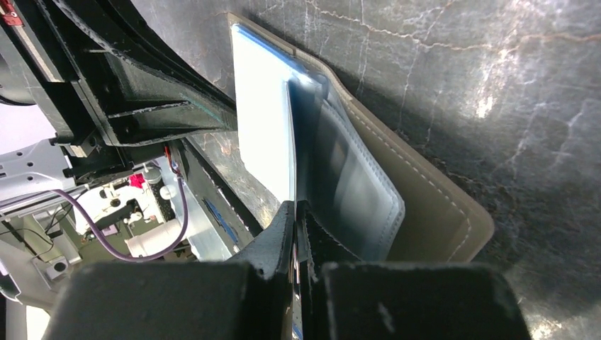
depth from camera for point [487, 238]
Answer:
The depth is 9 centimetres.
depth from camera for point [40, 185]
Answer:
The depth is 40 centimetres.
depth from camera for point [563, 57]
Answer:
The depth is 6 centimetres.
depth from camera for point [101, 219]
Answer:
The depth is 135 centimetres.
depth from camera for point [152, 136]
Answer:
The depth is 21 centimetres.
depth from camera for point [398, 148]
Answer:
The depth is 11 centimetres.
